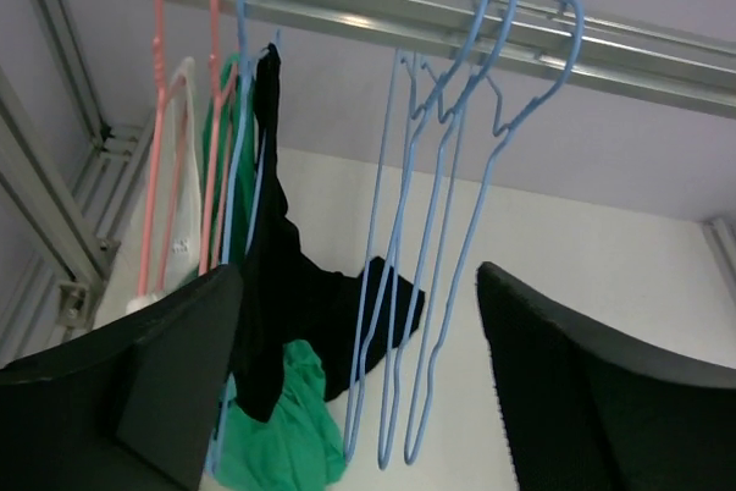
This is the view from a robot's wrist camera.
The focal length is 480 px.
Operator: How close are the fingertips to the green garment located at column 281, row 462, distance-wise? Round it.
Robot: 43cm
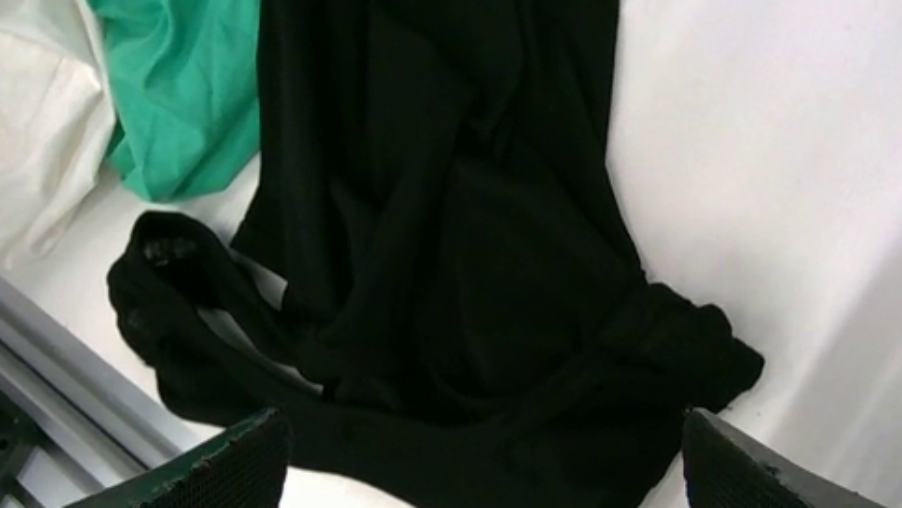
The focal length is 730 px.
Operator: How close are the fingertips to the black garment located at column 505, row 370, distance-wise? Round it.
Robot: 16cm
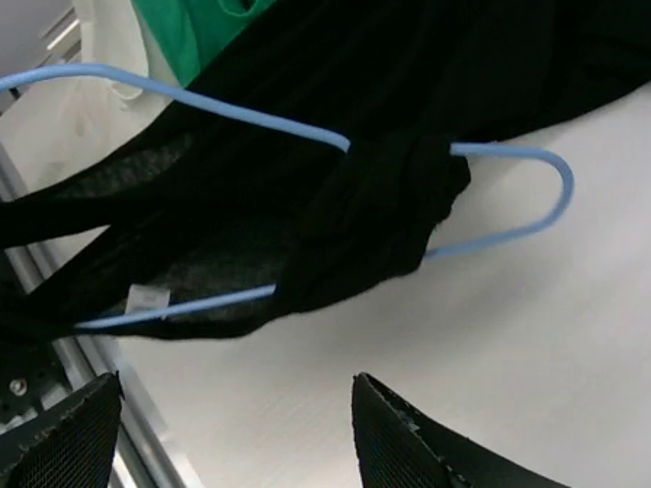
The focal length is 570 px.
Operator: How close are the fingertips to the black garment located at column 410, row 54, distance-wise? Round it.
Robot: 27cm
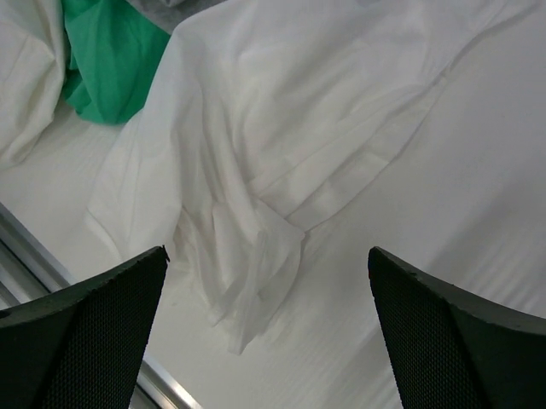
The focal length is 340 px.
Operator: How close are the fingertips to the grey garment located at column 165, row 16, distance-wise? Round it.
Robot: 19cm
